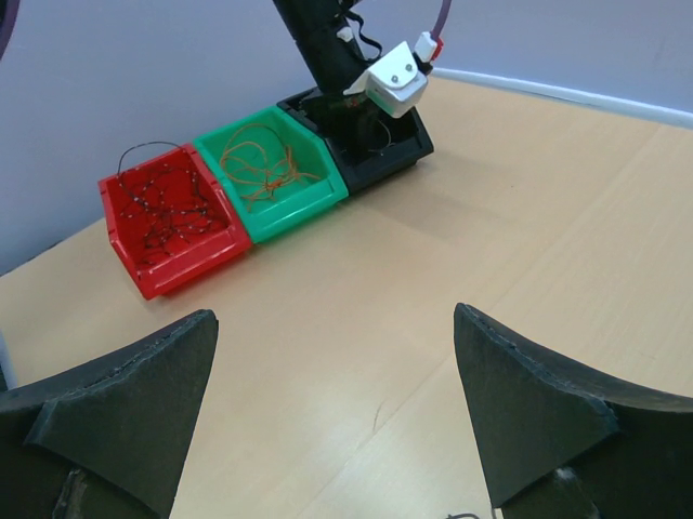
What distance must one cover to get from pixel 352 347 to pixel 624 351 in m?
0.210

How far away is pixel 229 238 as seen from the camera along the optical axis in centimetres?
44.6

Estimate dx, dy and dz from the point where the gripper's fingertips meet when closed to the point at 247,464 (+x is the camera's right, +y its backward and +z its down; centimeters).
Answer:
(-7.0, -16.5, 13.0)

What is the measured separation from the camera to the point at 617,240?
0.393 meters

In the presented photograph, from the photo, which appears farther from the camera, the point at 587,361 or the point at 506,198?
the point at 506,198

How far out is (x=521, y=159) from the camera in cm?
51.0

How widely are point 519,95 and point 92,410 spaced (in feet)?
2.209

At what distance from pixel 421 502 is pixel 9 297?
53.3 cm

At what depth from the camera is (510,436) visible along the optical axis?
9.8 centimetres

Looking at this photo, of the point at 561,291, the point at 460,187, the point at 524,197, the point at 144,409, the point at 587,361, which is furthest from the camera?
the point at 460,187

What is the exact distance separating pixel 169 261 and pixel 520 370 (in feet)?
1.318

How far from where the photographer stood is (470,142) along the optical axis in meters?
0.558

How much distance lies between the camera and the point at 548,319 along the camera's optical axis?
0.350 m

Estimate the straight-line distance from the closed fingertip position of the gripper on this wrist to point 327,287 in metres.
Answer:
0.276

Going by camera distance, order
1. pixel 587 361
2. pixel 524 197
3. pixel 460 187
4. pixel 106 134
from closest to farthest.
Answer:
pixel 587 361 < pixel 524 197 < pixel 460 187 < pixel 106 134

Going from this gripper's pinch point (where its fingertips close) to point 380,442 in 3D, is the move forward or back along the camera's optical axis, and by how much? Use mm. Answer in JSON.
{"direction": "forward", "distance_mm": 158}

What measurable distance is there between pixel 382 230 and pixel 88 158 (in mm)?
449

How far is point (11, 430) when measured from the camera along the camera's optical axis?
0.059m

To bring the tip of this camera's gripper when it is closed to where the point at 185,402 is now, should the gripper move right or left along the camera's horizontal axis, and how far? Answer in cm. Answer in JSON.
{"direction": "left", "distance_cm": 4.1}

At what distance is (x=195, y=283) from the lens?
18.37 inches

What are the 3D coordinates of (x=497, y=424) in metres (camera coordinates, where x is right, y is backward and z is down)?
(0.037, -0.107, 0.041)

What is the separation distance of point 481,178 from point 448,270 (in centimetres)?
15.0

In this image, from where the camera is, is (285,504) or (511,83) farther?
(511,83)

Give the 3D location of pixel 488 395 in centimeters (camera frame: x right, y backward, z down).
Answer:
(3.7, -11.4, 3.5)

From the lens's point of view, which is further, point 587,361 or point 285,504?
point 587,361

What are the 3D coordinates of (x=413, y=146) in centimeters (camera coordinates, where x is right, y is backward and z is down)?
(7.6, -50.5, -13.7)

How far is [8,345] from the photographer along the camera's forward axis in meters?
0.456
